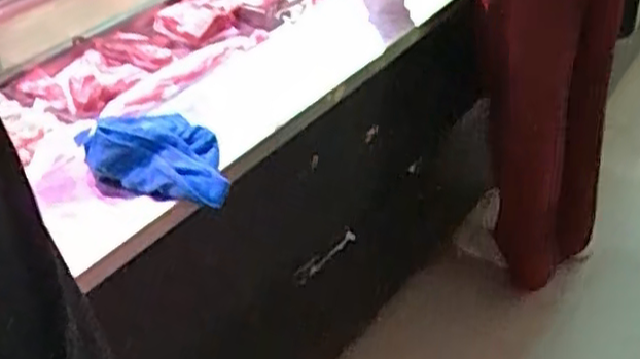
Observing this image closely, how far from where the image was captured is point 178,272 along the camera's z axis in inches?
42.60

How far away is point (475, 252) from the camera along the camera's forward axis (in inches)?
65.97

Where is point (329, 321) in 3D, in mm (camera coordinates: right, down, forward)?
(15, 212, 1108)

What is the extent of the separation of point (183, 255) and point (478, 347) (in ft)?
3.035

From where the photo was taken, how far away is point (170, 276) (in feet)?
3.553

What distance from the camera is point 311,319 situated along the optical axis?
1.099m

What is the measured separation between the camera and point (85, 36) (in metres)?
0.385

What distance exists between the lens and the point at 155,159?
901 mm

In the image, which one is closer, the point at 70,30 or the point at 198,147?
the point at 70,30

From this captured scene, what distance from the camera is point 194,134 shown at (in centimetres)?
91.7

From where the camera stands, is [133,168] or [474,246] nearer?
[133,168]

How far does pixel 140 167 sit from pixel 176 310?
0.939 feet

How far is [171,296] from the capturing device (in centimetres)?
109.8

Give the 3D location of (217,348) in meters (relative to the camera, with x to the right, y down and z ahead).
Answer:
(-0.152, 0.251, 1.113)

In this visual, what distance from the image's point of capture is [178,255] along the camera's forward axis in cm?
108.0

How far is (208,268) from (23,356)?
81.4 cm

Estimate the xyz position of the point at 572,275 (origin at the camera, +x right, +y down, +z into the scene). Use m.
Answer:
(0.908, 0.344, 2.639)

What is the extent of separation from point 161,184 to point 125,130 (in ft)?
0.256

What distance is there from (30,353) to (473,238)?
143.9 cm

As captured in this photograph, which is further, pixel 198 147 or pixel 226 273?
pixel 226 273

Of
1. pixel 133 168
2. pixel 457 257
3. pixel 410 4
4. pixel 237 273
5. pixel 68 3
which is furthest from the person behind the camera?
pixel 457 257

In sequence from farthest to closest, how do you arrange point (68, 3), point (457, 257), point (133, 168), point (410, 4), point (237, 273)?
point (457, 257) > point (410, 4) > point (237, 273) > point (133, 168) > point (68, 3)

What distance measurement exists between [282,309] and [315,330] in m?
0.059
